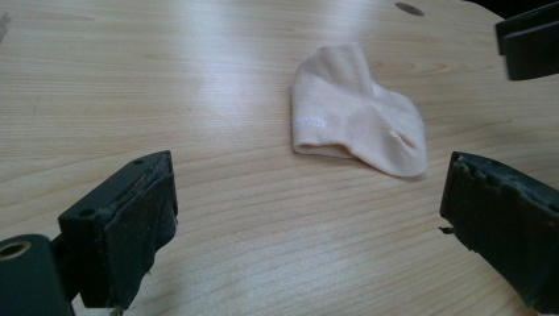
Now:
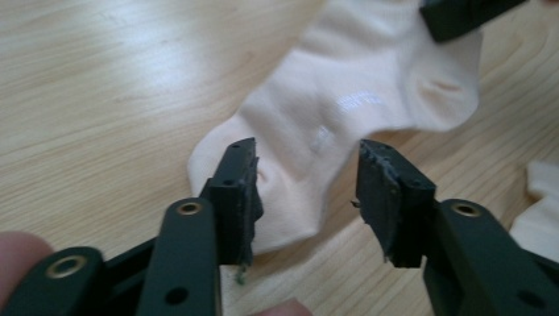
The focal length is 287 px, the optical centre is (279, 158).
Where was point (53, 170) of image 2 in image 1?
[258, 80]
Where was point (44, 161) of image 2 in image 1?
[252, 74]
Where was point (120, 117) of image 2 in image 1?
[296, 68]
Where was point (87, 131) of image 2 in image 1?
[276, 68]
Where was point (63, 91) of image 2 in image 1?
[259, 43]
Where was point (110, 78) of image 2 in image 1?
[287, 45]
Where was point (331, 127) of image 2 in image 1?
moved
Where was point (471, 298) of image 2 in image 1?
on the gripper
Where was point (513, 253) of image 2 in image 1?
on the gripper
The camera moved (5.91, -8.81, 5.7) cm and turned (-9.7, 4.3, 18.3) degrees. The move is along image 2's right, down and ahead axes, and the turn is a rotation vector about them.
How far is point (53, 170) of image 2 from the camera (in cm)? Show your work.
In image 1: (258, 80)
Lens distortion: small
Without the rotation = (258, 80) rotated by (9.7, -4.3, -18.3) degrees = (201, 40)
Parallax in x = 201 - 53 = 148 px
Pixels from centre = 201 - 279 = -78 px
Depth = (focal length * move right - pixels from centre * move ahead) / parallax = (287 * 5.91 - (-78) * 5.7) / 148 = (1696.17 - (-444.6)) / 148 = 2140.77 / 148 = 14.5 cm
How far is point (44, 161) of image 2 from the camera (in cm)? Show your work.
In image 1: (252, 74)
Lens distortion: small
Without the rotation = (252, 74) rotated by (9.7, -4.3, -18.3) degrees = (193, 35)
Parallax in x = 193 - 44 = 149 px
Pixels from centre = 193 - 279 = -86 px
Depth = (focal length * move right - pixels from centre * move ahead) / parallax = (287 * 5.91 - (-86) * 5.7) / 149 = (1696.17 - (-490.2)) / 149 = 2186.37 / 149 = 14.7 cm
